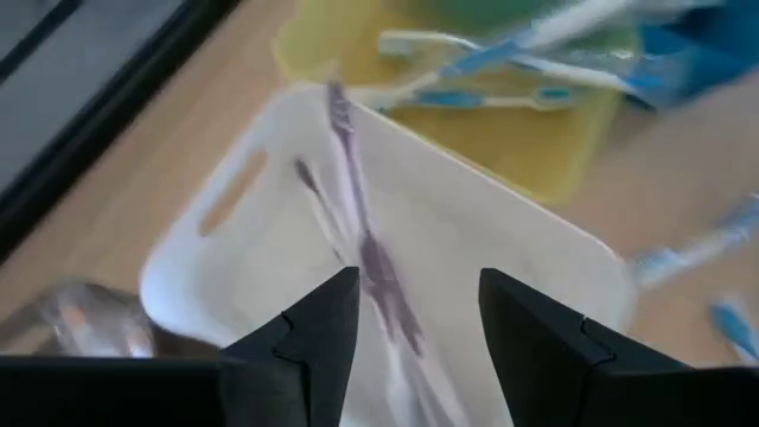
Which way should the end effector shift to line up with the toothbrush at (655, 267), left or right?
Right
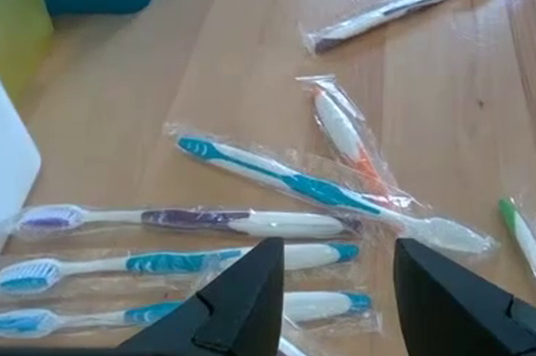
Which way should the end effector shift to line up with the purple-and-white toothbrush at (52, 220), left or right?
Left
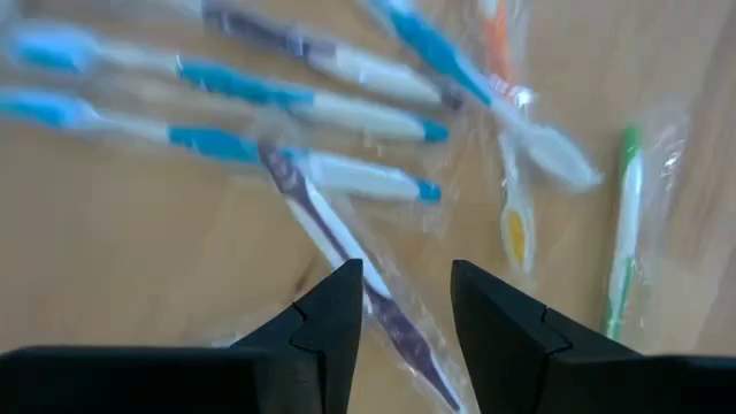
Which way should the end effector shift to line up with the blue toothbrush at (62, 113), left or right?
Left
